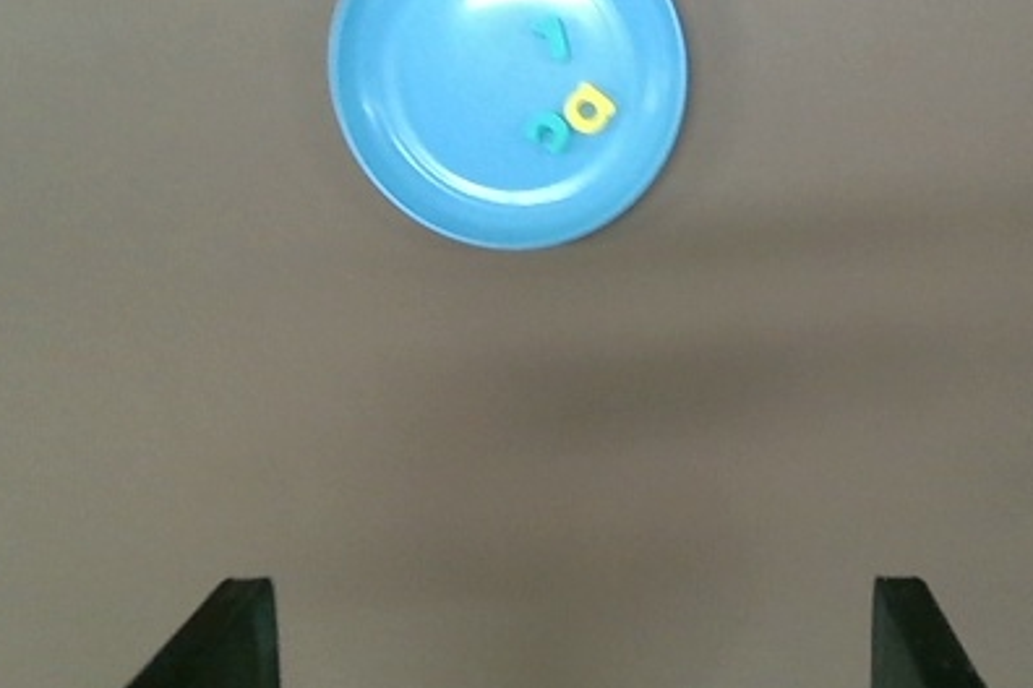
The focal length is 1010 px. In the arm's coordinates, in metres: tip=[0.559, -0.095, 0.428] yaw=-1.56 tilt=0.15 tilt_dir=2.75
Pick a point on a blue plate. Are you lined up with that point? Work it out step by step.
Blue plate: pixel (509, 48)
Spot straight below the gripper: (666, 165)
Gap right in the picture ≈ -0.087 m
Gap up in the picture ≈ 0.065 m
Picture right, in the arm's axes = (cos(yaw), sin(yaw)) = (cos(-1.56), sin(-1.56)) = (0.011, -1.000)
Picture up, in the arm's axes = (-sin(yaw), cos(yaw)) = (1.000, 0.011)
Move = gap right × picture right + gap up × picture up = -0.087 × (0.011, -1.000) + 0.065 × (1.000, 0.011) = (0.064, 0.088) m
Target = tip + move = (0.559, -0.095) + (0.064, 0.088) = (0.623, -0.007) m
Distance to move = √(0.064² + 0.088²) = 0.109 m
Lined up (within 0.02 m)? 0.109 ≥ 0.02, so no
